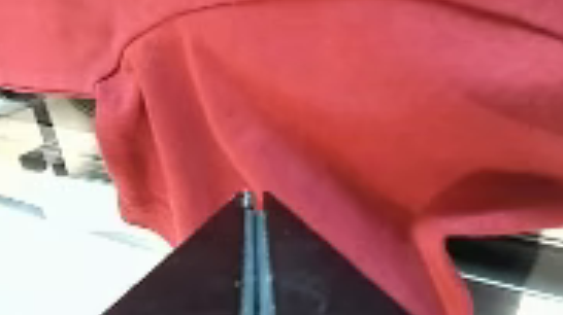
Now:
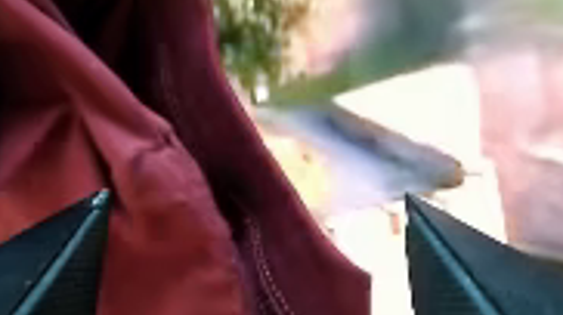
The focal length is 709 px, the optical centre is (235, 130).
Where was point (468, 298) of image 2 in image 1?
on the gripper
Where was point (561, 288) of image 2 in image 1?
on the gripper
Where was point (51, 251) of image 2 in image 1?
on the gripper
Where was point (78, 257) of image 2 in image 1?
on the gripper
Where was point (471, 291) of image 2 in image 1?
on the gripper
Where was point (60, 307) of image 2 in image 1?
on the gripper
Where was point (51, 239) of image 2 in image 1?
on the gripper
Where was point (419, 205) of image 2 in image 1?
on the gripper
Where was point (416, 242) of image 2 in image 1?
on the gripper
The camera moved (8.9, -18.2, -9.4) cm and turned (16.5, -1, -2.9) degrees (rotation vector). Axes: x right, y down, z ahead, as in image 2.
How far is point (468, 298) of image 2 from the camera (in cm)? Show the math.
Match in image 1: it moves with the camera, so can't triangulate
Estimated depth ≈ 12.8 cm
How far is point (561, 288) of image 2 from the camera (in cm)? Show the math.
Match in image 1: it moves with the camera, so can't triangulate
Estimated depth ≈ 11.6 cm
